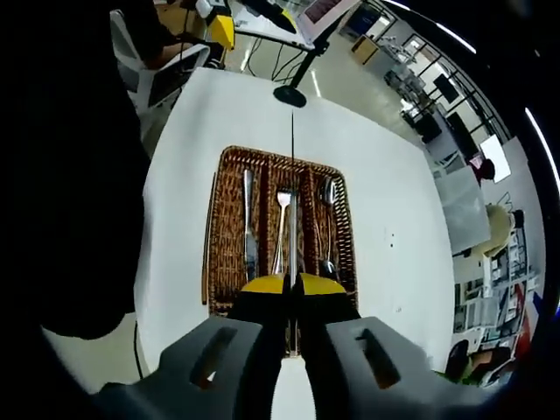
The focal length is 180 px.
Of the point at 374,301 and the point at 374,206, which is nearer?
the point at 374,301

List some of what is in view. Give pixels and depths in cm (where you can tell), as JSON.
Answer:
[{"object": "tray", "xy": [214, 227], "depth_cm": 24.7}, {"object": "knife", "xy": [248, 223], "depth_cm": 30.6}, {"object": "fork", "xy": [283, 204], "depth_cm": 34.4}, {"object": "thin metal utensil", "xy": [294, 229]}]

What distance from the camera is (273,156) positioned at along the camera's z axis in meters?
0.333

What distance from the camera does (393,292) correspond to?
0.395 metres

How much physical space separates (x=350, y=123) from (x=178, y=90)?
83.9 centimetres

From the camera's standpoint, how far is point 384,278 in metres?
0.399

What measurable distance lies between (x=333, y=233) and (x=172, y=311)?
1.112ft

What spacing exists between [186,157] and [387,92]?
15.606ft

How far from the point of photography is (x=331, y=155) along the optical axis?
48.0cm

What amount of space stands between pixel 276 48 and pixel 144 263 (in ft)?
10.178

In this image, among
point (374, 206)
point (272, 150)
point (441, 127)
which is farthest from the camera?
point (441, 127)

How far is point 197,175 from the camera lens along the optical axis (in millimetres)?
307

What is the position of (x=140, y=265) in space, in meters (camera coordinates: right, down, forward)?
(-0.235, 0.110, 0.206)

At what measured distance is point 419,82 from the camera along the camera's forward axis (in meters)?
3.452

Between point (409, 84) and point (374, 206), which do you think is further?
point (409, 84)

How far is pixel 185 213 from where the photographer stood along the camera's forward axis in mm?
273

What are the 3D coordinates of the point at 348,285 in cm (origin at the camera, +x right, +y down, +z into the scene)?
(11.3, 17.0, 30.8)

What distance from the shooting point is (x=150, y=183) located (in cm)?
26.1
